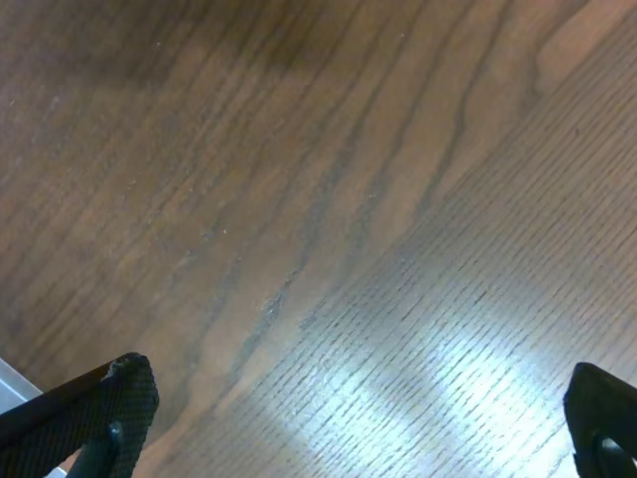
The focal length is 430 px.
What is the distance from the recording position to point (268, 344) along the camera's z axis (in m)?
0.22

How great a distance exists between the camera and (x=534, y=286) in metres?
0.21

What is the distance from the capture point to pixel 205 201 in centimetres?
20.1

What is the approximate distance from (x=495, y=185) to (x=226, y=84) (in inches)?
5.15

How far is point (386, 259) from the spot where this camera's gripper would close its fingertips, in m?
0.12

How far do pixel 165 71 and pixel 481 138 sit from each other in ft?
0.47

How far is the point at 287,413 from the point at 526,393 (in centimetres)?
12.7

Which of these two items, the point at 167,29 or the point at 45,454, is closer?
the point at 45,454

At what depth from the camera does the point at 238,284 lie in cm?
20.9

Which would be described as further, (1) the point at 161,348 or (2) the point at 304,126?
(1) the point at 161,348

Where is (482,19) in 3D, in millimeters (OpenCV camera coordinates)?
(72, -97, 183)

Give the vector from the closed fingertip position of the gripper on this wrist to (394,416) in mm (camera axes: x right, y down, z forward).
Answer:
(33, 59, 130)

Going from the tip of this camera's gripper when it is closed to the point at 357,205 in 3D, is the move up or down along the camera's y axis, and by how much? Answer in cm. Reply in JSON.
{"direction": "up", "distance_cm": 5.0}

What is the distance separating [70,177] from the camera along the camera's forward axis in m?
0.20

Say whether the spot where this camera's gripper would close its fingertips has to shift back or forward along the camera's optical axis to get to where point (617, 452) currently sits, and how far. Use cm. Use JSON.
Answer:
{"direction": "back", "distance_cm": 1.8}

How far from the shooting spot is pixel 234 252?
20.6cm

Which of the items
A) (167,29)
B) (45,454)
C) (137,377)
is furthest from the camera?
(167,29)

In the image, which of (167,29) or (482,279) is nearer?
(167,29)

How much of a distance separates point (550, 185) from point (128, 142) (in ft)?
0.64

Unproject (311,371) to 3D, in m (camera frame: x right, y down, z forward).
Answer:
(-0.003, 0.067, 0.219)

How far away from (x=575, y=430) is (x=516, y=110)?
0.15 metres

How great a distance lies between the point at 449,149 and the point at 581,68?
0.07 metres

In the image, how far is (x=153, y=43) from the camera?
18.6cm

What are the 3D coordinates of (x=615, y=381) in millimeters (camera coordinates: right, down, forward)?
(54, 26, 73)

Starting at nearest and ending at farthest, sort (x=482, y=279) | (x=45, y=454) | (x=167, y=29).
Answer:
(x=45, y=454) → (x=167, y=29) → (x=482, y=279)

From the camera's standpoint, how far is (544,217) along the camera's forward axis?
20.1cm

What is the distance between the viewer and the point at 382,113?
19.2 cm
